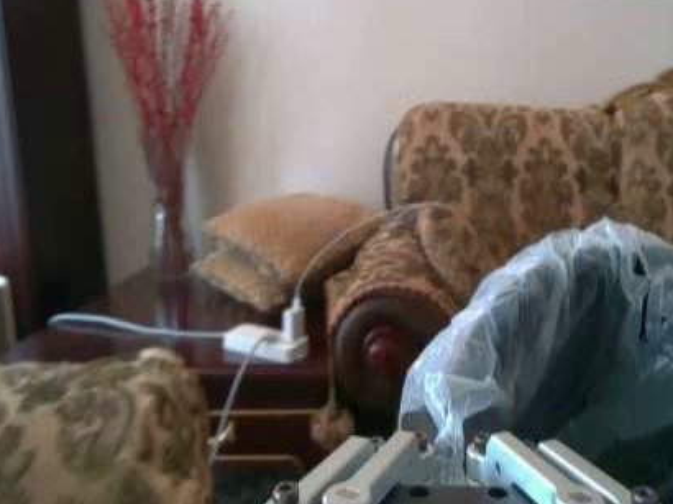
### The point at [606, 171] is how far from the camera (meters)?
1.66

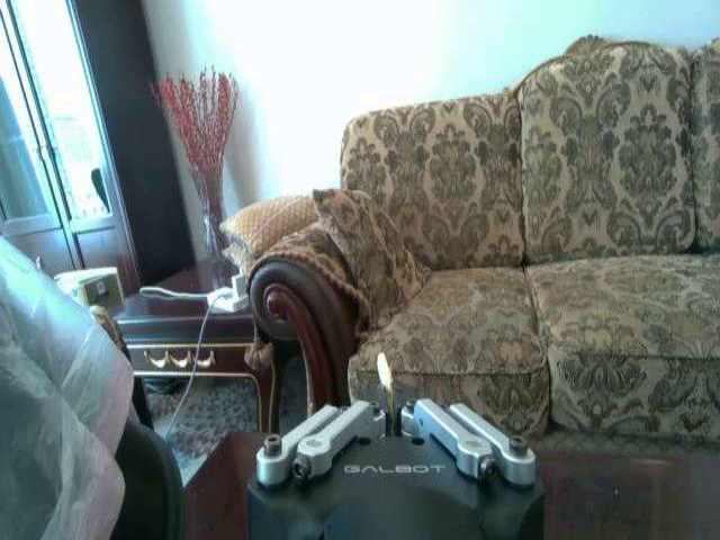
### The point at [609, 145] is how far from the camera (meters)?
1.32

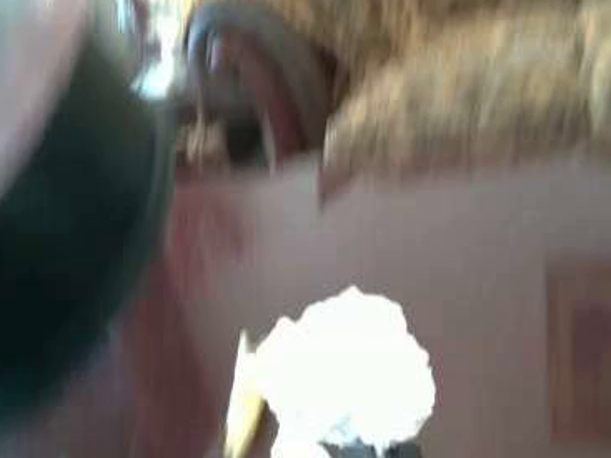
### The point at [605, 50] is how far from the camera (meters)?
1.02

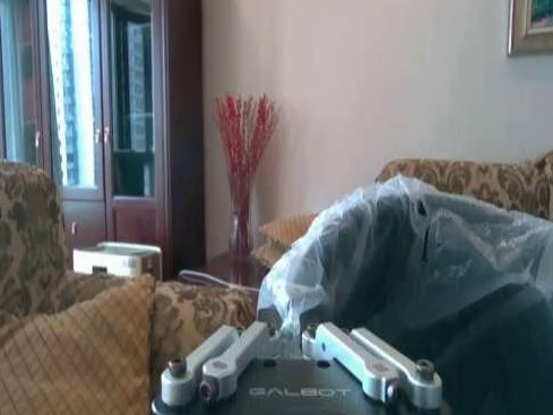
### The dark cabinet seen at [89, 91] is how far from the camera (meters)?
2.31

